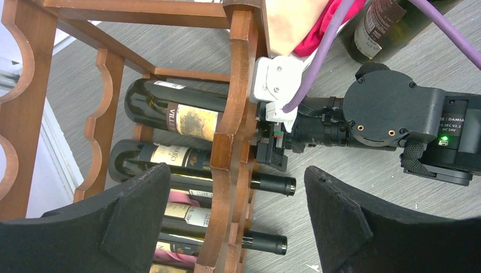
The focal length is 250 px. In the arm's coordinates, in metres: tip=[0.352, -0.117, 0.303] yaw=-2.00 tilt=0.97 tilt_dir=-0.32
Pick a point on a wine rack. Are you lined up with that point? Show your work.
Wine rack: at (32, 17)
Spot straight below the gripper: (266, 163)
Offset right in the picture ≈ -0.183 m
Offset up in the picture ≈ 0.128 m
Picture right, in the arm's axes = (cos(yaw), sin(yaw)) = (cos(-2.00), sin(-2.00)) = (-0.416, -0.909)
Picture up, in the arm's axes = (-sin(yaw), cos(yaw)) = (0.909, -0.416)
Move = offset right × picture right + offset up × picture up = -0.183 × (-0.416, -0.909) + 0.128 × (0.909, -0.416) = (0.192, 0.113) m
Target = tip + move = (0.352, -0.117) + (0.192, 0.113) = (0.544, -0.004) m
Distance to move = √(0.192² + 0.113²) = 0.223 m
Lined up (within 0.02 m)? 0.223 ≥ 0.02, so no
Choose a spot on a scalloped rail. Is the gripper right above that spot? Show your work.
Scalloped rail: at (101, 120)
Spot straight below the gripper: (266, 163)
Offset right in the picture ≈ -0.205 m
Offset up in the picture ≈ 0.057 m
Picture right, in the arm's axes = (cos(yaw), sin(yaw)) = (cos(-2.00), sin(-2.00)) = (-0.416, -0.909)
Picture up, in the arm's axes = (-sin(yaw), cos(yaw)) = (0.909, -0.416)
Move = offset right × picture right + offset up × picture up = -0.205 × (-0.416, -0.909) + 0.057 × (0.909, -0.416) = (0.137, 0.163) m
Target = tip + move = (0.352, -0.117) + (0.137, 0.163) = (0.489, 0.046) m
Distance to move = √(0.137² + 0.163²) = 0.213 m
Lined up (within 0.02 m)? 0.213 ≥ 0.02, so no
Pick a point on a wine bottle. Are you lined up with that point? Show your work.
Wine bottle: at (135, 156)
Spot straight below the gripper: (266, 163)
Offset right in the picture ≈ -0.197 m
Offset up in the picture ≈ 0.012 m
Picture right, in the arm's axes = (cos(yaw), sin(yaw)) = (cos(-2.00), sin(-2.00)) = (-0.416, -0.909)
Picture up, in the arm's axes = (-sin(yaw), cos(yaw)) = (0.909, -0.416)
Move = offset right × picture right + offset up × picture up = -0.197 × (-0.416, -0.909) + 0.012 × (0.909, -0.416) = (0.093, 0.174) m
Target = tip + move = (0.352, -0.117) + (0.093, 0.174) = (0.445, 0.057) m
Distance to move = √(0.093² + 0.174²) = 0.197 m
Lined up (within 0.02 m)? 0.197 ≥ 0.02, so no
